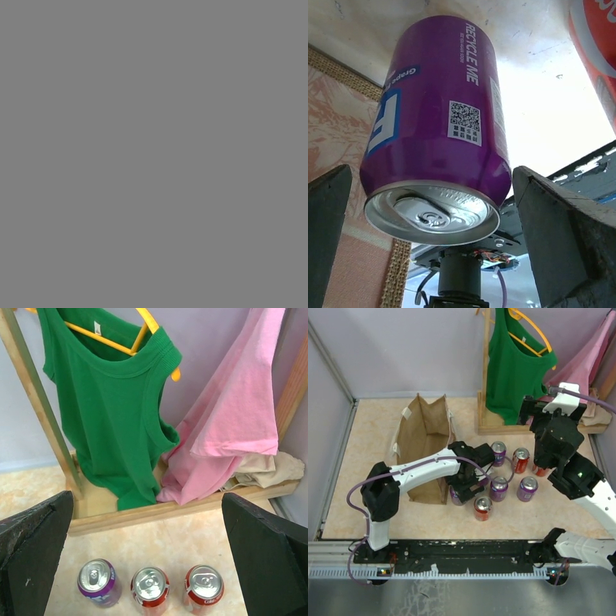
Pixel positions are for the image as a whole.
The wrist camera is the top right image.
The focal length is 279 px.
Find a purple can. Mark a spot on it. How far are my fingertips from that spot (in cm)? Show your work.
Where the fingertips would meet: at (432, 173), depth ≈ 14.9 cm
Purple can: at (437, 123), depth ≈ 10.9 cm
Ahead = object depth - fingertip depth = 10.9 - 14.9 = -4.0 cm
Right of the fingertips ≈ 0.2 cm
Down from the fingertips ≈ -2.5 cm
Straight-line distance = √(ahead² + right² + down²) = √((-4.0)² + 0.2² + (-2.5)²) = 4.7 cm
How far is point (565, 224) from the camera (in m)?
0.09
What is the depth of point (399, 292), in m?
0.14
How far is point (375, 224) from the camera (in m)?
0.12
